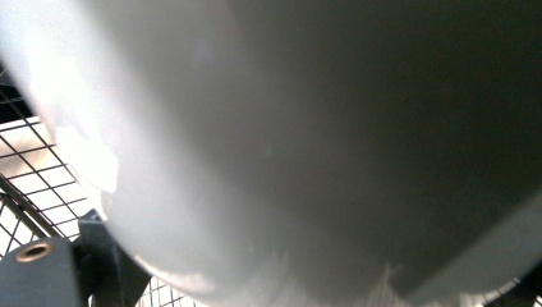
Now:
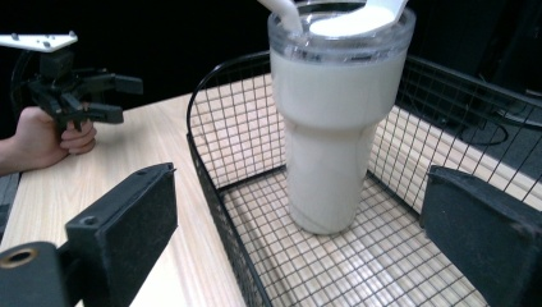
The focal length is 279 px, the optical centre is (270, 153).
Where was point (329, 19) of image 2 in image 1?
out of view
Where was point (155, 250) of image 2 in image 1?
on the gripper
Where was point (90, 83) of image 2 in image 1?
out of view
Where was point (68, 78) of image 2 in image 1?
out of view
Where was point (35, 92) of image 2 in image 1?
out of view
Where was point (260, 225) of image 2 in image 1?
out of view
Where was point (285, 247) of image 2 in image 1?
out of view
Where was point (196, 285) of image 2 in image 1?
out of view
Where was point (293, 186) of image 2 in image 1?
out of view
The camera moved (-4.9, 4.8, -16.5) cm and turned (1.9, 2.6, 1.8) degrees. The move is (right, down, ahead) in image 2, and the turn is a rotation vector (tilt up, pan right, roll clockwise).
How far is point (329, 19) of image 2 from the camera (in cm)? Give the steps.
Same point in image 1: out of view, so can't triangulate
Estimated depth ≈ 20.2 cm
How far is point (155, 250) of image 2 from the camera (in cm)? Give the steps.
Same point in image 1: it moves with the camera, so can't triangulate
Estimated depth ≈ 7.9 cm
